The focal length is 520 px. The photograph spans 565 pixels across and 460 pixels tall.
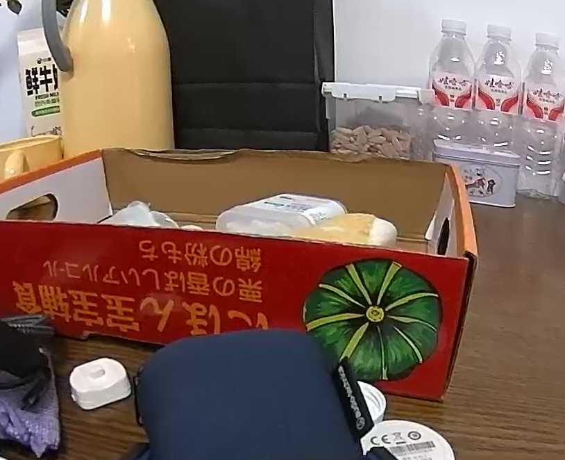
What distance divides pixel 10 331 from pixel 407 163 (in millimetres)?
322

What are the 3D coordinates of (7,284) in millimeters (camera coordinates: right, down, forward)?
(-158, 26, 267)

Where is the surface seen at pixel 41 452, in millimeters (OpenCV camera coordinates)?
(-93, 82, 168)

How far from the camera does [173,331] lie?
0.799ft

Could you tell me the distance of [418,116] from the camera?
1.928 ft

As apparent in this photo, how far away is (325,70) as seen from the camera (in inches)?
25.83

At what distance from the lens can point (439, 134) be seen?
0.646 meters

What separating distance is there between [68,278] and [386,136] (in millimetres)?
434

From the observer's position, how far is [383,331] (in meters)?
0.212

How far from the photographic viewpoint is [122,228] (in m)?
0.231

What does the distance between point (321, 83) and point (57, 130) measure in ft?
1.214

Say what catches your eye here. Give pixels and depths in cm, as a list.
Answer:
- black bag [248, 40]: 63.0 cm
- navy blue pouch [262, 441]: 11.8 cm

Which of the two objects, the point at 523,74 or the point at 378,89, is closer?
the point at 378,89

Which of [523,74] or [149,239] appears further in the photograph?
[523,74]

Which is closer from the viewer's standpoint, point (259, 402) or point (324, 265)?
point (259, 402)

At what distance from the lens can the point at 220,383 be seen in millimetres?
135

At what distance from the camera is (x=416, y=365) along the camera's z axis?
21.3cm

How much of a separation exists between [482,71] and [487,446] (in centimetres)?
56.8
